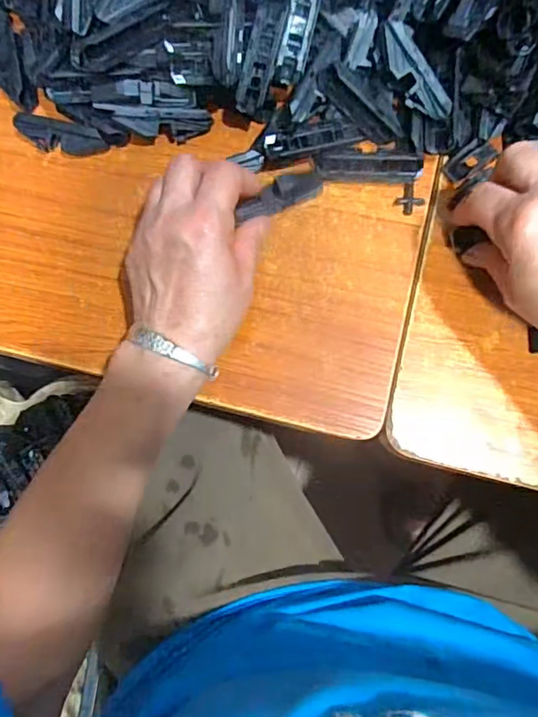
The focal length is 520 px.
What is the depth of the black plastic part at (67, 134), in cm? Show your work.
Edges: (14, 127), (110, 146)
True span ≈ 7.4 cm
Apparent span = √((110 - 14)² + (146 - 127)²) = 98 px
Depth = focal length × true span / apparent span = 520 × 7.4 / 98 = 39.3 cm
